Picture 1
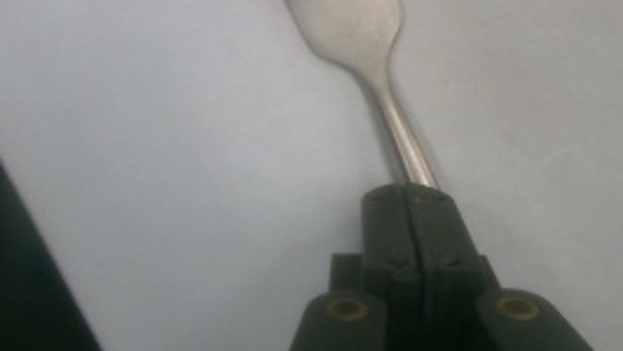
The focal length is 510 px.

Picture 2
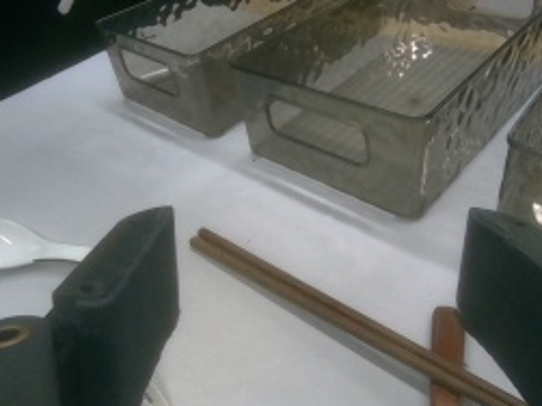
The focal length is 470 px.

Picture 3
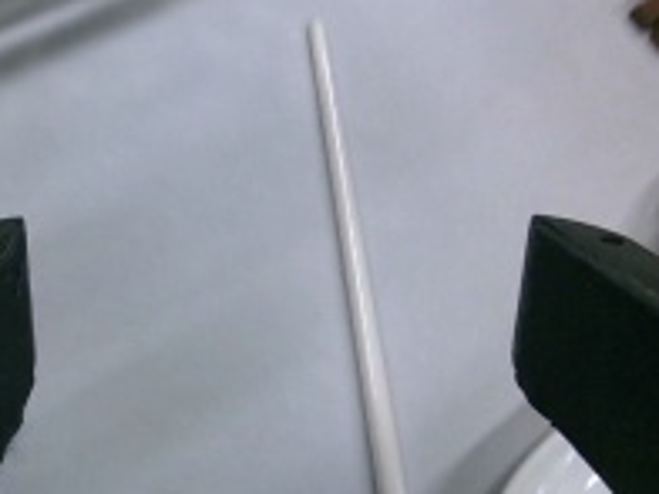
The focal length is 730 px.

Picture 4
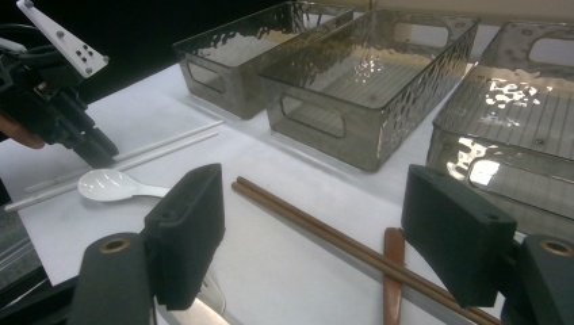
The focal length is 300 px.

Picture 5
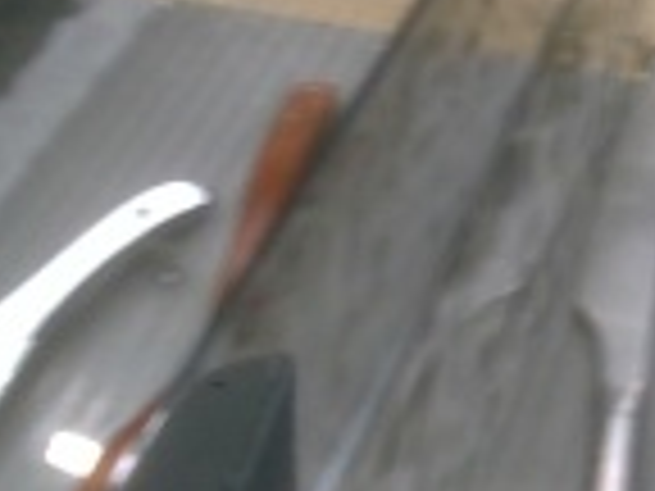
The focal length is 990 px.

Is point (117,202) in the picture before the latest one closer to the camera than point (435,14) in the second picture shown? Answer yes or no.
yes
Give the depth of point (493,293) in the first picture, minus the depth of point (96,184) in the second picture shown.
-31 cm
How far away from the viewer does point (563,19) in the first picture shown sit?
11 cm
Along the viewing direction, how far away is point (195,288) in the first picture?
11 cm
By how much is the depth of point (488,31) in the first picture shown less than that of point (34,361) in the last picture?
18 cm
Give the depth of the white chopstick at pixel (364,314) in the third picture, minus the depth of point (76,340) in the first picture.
6 cm
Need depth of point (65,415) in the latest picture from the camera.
28 cm
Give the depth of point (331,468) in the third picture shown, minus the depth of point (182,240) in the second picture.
-15 cm
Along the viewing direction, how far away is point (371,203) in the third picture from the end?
19 cm
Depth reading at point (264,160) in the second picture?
37 cm
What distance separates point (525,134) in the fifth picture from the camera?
21 cm
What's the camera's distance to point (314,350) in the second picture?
24 cm
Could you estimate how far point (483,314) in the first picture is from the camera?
7 cm
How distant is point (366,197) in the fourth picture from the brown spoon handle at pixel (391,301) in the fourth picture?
10 cm
